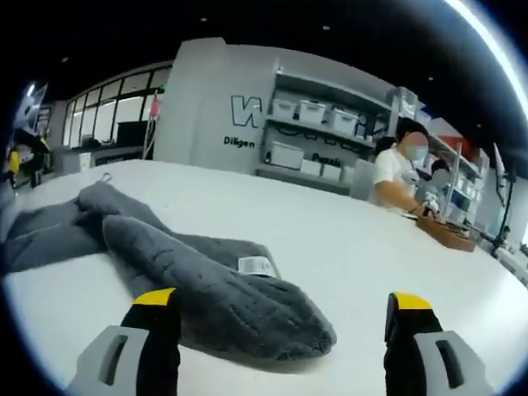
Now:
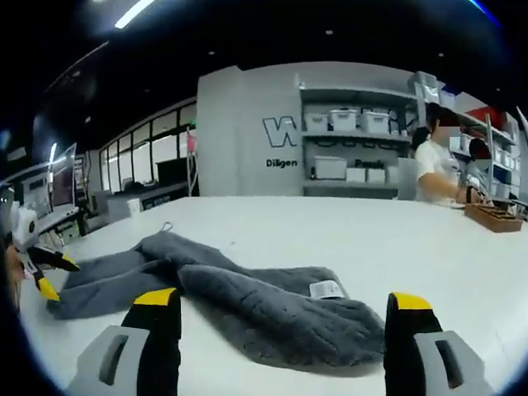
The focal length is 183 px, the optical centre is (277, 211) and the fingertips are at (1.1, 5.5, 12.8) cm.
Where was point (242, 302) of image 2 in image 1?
[154, 261]
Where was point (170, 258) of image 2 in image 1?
[97, 208]
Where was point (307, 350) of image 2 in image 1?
[222, 332]
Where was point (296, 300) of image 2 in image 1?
[218, 270]
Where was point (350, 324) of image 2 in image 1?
[279, 307]
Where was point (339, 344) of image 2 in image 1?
[262, 330]
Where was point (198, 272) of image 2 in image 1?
[118, 222]
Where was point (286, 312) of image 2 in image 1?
[200, 280]
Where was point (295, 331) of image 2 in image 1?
[209, 304]
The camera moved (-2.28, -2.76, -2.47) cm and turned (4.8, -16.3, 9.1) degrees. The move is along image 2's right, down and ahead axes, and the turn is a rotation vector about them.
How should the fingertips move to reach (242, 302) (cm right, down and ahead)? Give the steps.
Match in image 1: (154, 261)
Lens distortion: large, but it mostly cancels out here
With the camera's turn undone = (154, 261) rotated by (-4.8, 16.3, -9.1) degrees = (226, 284)
Disparity in y = 284 − 302 = -18 px
Pixels from centre = 284 − 211 = 73 px
Depth = (focal length × move down − pixels from centre × move ahead) ÷ disparity = (183 × (-2.76) − 73 × (-2.47)) ÷ (-18) = (-505.08 − (-180.31)) ÷ (-18) = -324.77 ÷ (-18) = 18.0 cm
Right of the camera ≈ -3.8 cm
Down from the camera ≈ 10.0 cm
From the fingertips = (right, down, depth) − fingertips = (-3.8, 10.0, 18.0) − (1.1, 5.5, 12.8) = (-4.9, 4.5, 5.2) cm
Would closing now pinch that exact spot? no
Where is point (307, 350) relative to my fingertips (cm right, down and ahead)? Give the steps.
Match in image 1: (222, 332)
Lens distortion: too large to triangulate
Estimated depth ≈ 13.6 cm
Right of the camera ≈ 2.8 cm
Down from the camera ≈ 13.4 cm
From the fingertips = (right, down, depth) − fingertips = (2.8, 13.4, 13.6) − (1.1, 5.5, 12.8) = (1.7, 7.9, 0.8) cm
Would closing now pinch that exact spot? no
